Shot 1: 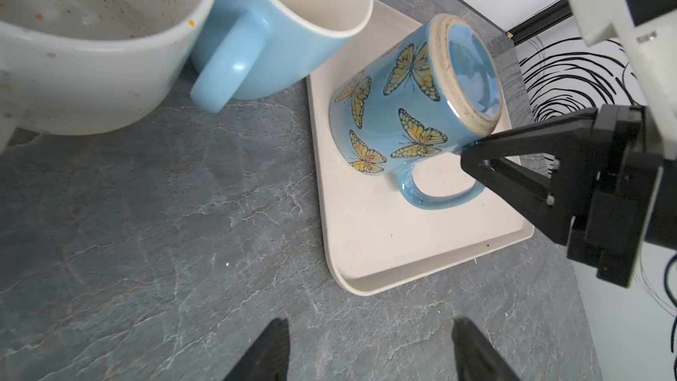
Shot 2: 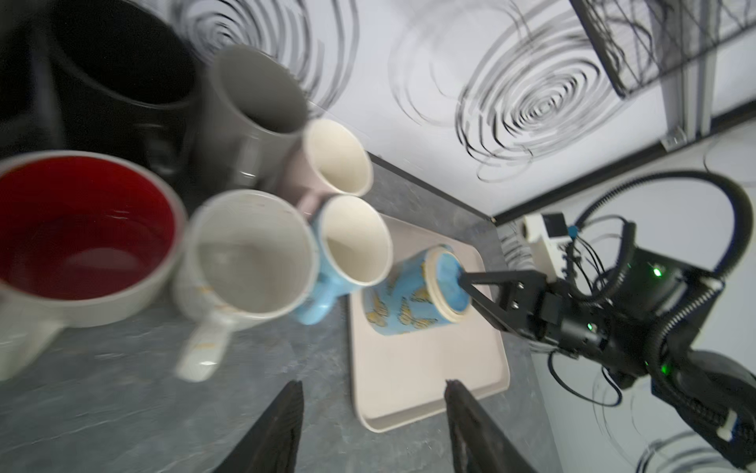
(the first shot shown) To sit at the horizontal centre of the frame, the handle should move right.
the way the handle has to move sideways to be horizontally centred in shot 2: right.
